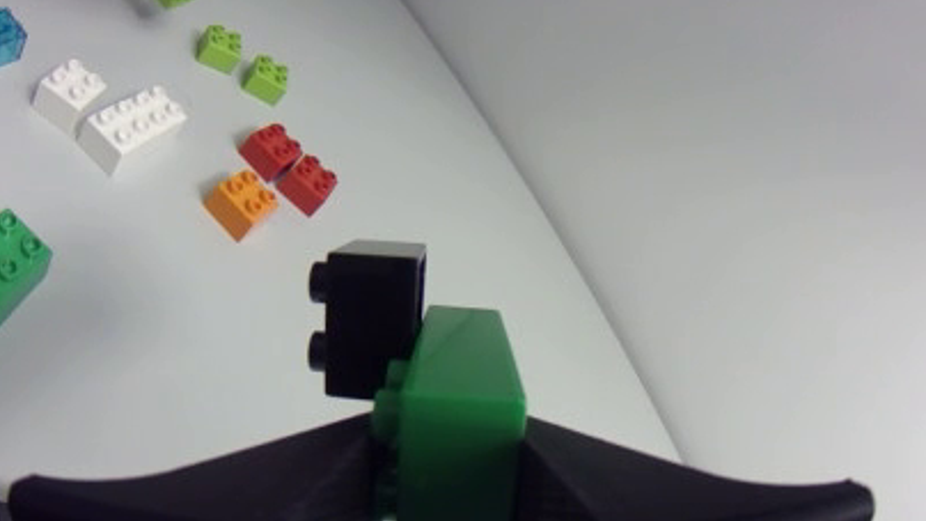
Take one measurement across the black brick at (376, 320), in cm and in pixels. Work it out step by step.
True size: about 2.0 cm
Opposite edges: (324, 320), (420, 320)
Apparent size = 420 - 324 = 96 px
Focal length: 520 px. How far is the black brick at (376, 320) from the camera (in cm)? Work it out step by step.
Distance = focal length * true size / apparent size = 520 * 2.0 / 96 = 10.8 cm
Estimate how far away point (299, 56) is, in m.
0.464
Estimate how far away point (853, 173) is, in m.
0.533
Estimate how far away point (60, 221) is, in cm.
19.7
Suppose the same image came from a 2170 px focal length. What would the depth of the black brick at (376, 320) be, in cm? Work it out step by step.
Distance = focal length * true size / apparent size = 2170 * 2.0 / 96 = 45.2 cm
